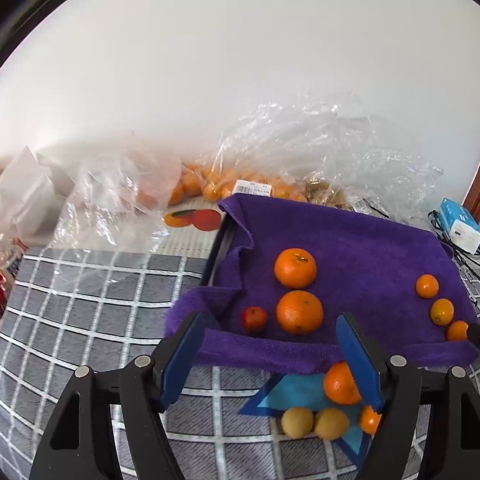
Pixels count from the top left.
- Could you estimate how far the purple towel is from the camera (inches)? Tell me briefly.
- Roughly 11.8 inches.
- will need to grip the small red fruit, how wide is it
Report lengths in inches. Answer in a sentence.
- I'd put it at 0.8 inches.
